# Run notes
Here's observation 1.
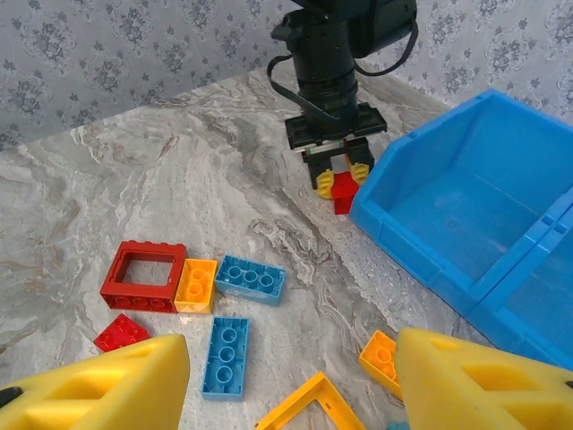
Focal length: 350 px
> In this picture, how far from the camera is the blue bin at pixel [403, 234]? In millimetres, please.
342
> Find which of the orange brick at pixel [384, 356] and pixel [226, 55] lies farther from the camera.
pixel [226, 55]
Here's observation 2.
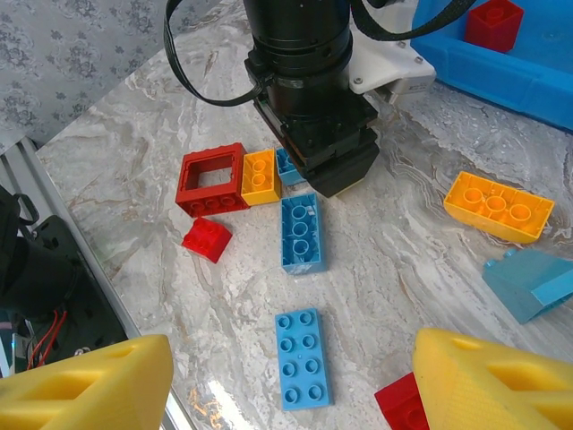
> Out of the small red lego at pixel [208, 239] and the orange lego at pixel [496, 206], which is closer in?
orange lego
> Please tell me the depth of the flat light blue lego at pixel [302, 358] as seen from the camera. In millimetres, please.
239
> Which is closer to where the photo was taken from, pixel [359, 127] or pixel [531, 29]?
pixel [359, 127]
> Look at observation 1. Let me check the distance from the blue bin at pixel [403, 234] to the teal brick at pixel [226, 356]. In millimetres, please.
199
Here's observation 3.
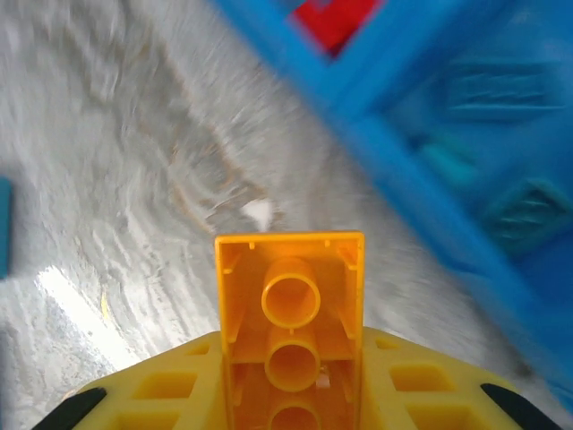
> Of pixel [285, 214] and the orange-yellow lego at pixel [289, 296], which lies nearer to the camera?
orange-yellow lego at pixel [289, 296]
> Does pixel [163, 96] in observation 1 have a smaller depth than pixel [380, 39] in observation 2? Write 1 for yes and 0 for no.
0
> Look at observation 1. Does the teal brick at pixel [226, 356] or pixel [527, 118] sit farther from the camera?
pixel [527, 118]
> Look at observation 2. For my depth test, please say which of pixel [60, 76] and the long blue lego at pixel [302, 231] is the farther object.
pixel [60, 76]
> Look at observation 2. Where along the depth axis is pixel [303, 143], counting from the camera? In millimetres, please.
230
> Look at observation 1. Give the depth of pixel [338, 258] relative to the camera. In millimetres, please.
385
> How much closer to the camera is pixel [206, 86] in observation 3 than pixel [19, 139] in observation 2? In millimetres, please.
298
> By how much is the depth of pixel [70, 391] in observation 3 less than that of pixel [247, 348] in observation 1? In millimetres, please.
104
